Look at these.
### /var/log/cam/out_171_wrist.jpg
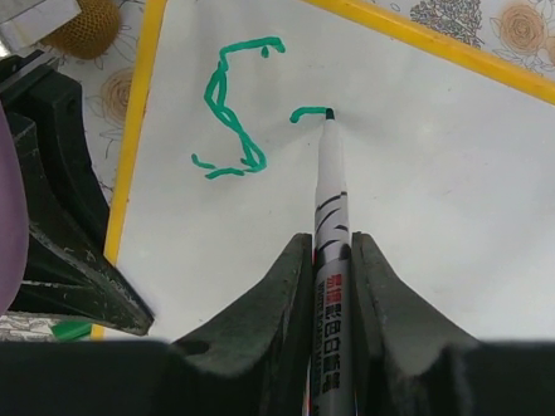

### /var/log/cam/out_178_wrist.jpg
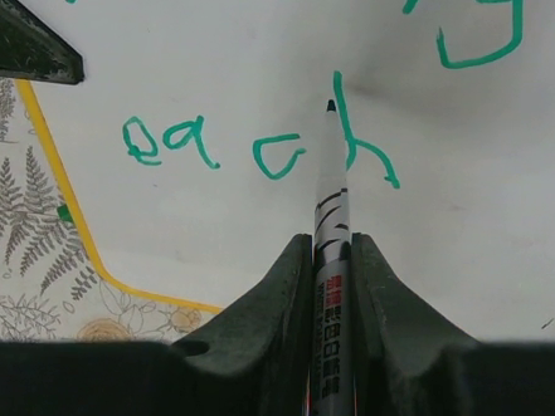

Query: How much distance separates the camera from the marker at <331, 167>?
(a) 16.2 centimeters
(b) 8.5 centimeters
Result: a
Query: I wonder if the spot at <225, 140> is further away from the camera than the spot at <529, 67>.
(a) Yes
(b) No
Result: a
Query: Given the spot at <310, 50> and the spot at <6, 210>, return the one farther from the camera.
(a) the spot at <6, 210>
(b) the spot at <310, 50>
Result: a
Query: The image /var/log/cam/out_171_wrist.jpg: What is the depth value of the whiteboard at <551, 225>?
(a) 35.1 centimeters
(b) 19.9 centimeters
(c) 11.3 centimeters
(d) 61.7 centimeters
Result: b
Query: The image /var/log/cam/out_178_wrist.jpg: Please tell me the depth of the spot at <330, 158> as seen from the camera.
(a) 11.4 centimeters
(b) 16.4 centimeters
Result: b
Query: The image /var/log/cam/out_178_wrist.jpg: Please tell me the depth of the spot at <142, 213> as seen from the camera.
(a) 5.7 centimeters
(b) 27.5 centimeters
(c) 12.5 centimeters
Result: b
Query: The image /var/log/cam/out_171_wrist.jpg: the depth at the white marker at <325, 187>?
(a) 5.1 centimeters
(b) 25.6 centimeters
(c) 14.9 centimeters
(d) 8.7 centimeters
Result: c
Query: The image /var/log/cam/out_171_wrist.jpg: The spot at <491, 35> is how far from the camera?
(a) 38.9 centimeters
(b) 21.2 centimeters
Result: a
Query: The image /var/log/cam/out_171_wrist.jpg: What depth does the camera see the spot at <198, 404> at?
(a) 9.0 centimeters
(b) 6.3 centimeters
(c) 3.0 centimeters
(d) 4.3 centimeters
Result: d
